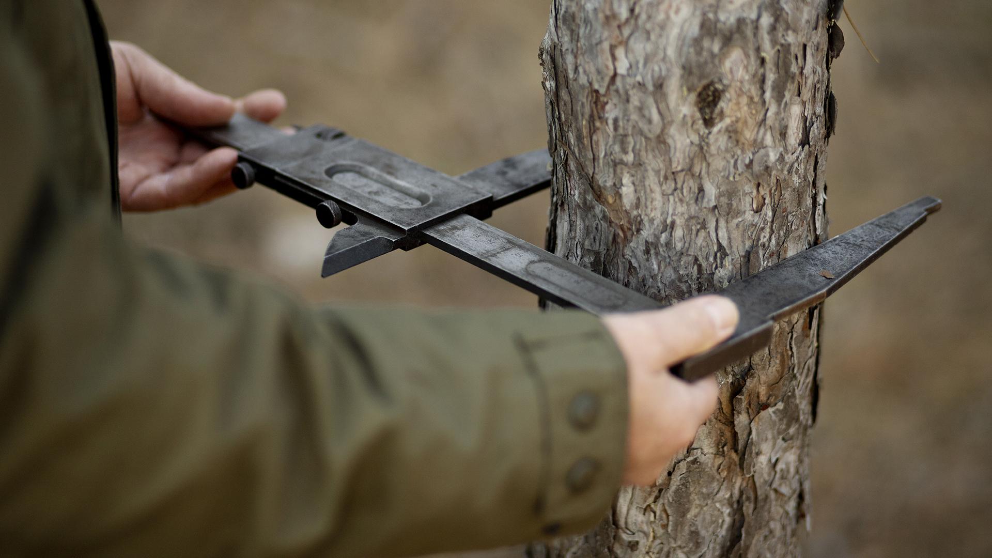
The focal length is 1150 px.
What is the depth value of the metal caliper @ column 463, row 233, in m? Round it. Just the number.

0.51

